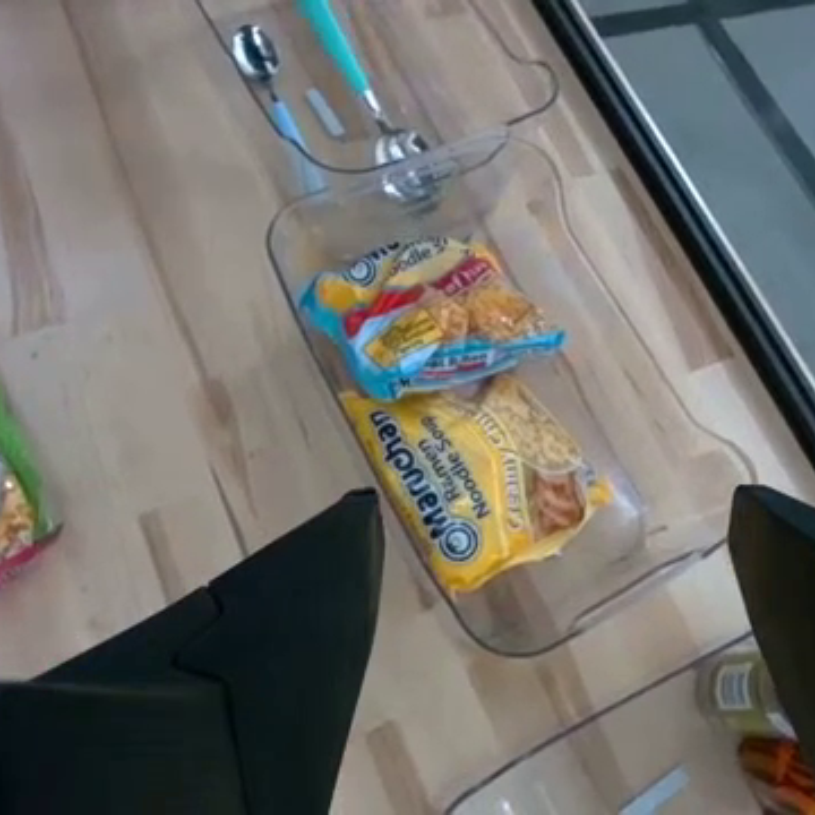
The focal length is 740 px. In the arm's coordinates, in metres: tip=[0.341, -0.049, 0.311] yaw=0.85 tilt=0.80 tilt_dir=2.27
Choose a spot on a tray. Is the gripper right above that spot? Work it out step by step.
Tray: pixel (673, 467)
Where the gripper would land: (431, 682)
Offset right in the image ~ 0.152 m
Offset up in the image ~ 0.135 m
Image right, in the arm's axes = (cos(yaw), sin(yaw)) = (cos(0.85), sin(0.85)) = (0.660, 0.751)
Image up, in the arm's axes = (-sin(yaw), cos(yaw)) = (-0.751, 0.660)
Move = offset right * image right + offset up * image up = 0.152 * (0.660, 0.751) + 0.135 * (-0.751, 0.660) = (-0.001, 0.203) m
New position = tip + move = (0.341, -0.049) + (-0.001, 0.203) = (0.340, 0.154) m
Distance to move = sqrt((-0.001)**2 + 0.203**2) = 0.203 m
Lined up (within 0.02 m)? 0.203 >= 0.02, so no
